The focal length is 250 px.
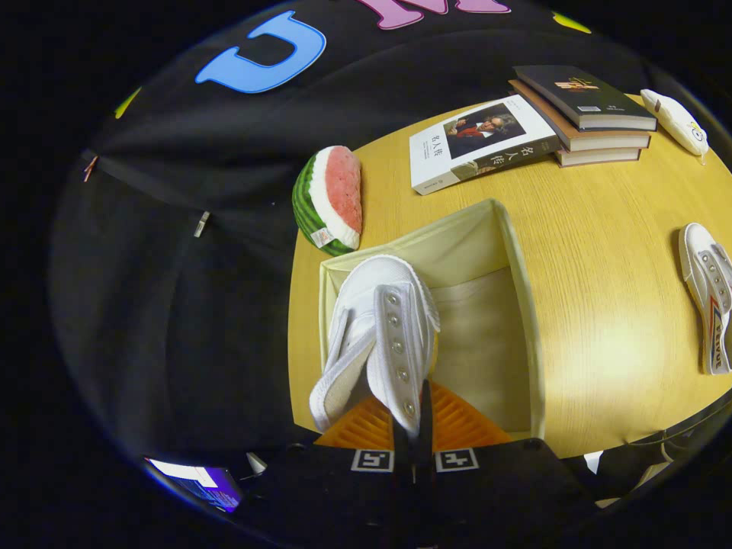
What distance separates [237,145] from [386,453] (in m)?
0.886

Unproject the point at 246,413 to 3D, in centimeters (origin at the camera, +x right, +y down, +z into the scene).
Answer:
(-47.2, 55.9, 70.4)

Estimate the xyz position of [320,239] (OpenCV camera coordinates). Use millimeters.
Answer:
(-90, -79, 481)

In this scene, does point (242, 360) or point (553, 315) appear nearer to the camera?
point (553, 315)

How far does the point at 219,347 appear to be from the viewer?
75.0 centimetres

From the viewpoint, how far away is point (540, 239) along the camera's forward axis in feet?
0.943

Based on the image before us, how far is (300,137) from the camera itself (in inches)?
25.25

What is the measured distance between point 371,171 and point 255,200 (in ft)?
1.726

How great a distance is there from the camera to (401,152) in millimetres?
526

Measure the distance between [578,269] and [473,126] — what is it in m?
0.332

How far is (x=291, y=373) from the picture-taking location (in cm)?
56.9

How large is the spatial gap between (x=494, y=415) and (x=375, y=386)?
0.877 ft

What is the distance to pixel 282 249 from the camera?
99.2cm

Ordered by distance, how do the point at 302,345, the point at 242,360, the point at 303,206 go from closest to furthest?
the point at 303,206 → the point at 302,345 → the point at 242,360

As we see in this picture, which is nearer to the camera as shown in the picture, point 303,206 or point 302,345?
point 303,206

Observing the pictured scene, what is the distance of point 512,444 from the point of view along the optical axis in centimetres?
5.5

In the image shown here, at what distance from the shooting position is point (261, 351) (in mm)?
829

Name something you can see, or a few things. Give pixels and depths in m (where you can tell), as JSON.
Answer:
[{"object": "small white case", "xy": [675, 120]}, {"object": "yellow wooden table", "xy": [606, 267], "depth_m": 0.213}, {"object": "white paperback book", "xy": [480, 143], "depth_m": 0.324}, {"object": "plush watermelon slice", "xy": [330, 200], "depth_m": 0.463}, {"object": "white canvas lace-less shoe", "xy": [377, 335]}, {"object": "open cream fabric storage box", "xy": [522, 305]}]
